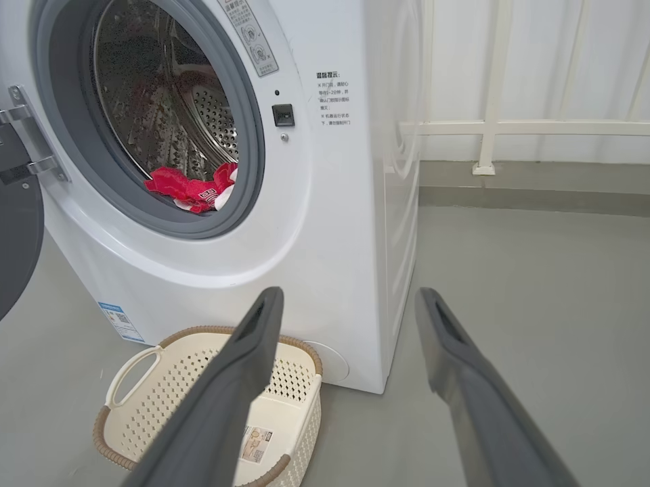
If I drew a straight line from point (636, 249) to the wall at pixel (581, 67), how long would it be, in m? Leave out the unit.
0.514
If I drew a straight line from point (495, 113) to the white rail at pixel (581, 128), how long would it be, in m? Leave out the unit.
0.253
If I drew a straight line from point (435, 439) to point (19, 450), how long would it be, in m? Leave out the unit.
0.692
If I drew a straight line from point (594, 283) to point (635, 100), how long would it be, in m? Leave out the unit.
0.578
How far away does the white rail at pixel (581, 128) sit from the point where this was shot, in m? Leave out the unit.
0.909
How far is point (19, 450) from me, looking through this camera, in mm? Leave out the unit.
555
